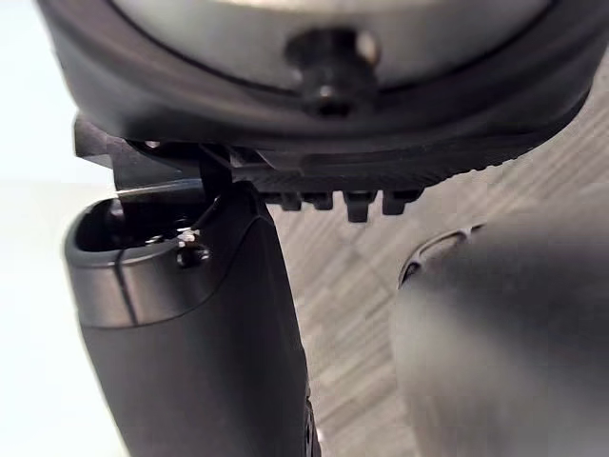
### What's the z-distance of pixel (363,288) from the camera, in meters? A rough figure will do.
0.74 m.

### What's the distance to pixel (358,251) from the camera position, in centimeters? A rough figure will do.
73 cm.

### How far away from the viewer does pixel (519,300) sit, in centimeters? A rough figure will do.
16 cm.

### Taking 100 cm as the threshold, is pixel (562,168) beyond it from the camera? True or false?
False.

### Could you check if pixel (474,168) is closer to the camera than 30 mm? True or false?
False.

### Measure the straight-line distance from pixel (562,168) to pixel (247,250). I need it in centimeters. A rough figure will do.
62 cm.

